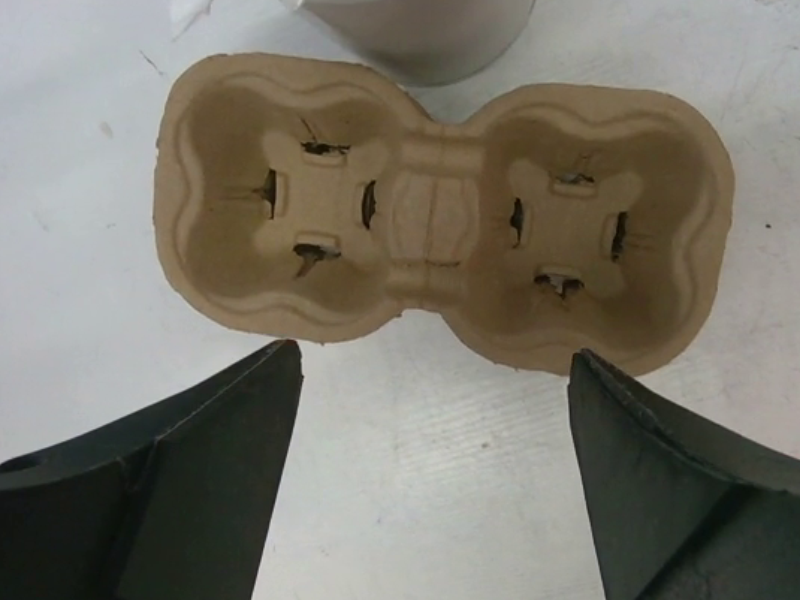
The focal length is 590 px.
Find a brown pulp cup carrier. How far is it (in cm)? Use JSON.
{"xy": [555, 222], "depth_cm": 25.6}
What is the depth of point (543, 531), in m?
0.312
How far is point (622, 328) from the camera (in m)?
0.234
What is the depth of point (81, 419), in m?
0.336
